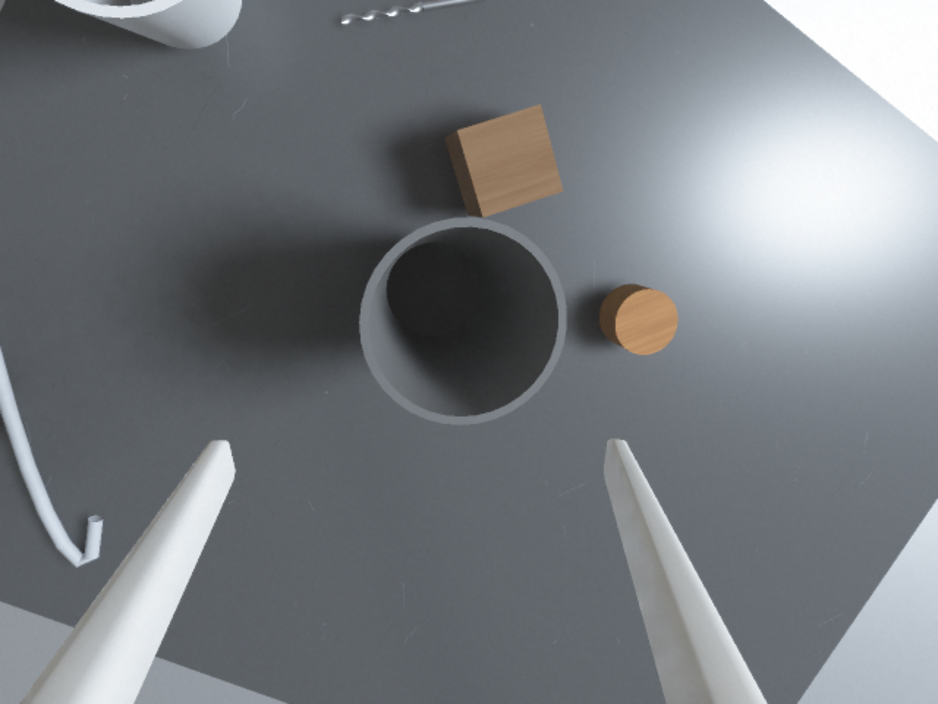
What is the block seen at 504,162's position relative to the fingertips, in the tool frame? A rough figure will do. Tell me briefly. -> Looks like 3 cm to the right, 2 cm up and 16 cm forward.
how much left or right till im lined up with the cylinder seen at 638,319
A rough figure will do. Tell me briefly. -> From here, 9 cm to the right.
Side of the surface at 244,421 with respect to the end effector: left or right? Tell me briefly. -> For the surface at 244,421, it's left.
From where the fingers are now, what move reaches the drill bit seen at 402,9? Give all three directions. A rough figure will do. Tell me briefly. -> 2 cm to the left, 7 cm up and 20 cm forward in the gripper frame.
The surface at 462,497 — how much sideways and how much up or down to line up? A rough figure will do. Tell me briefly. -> Jog 1 cm to the right and 14 cm down.
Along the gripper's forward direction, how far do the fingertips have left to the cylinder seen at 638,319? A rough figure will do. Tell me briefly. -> 16 cm more.
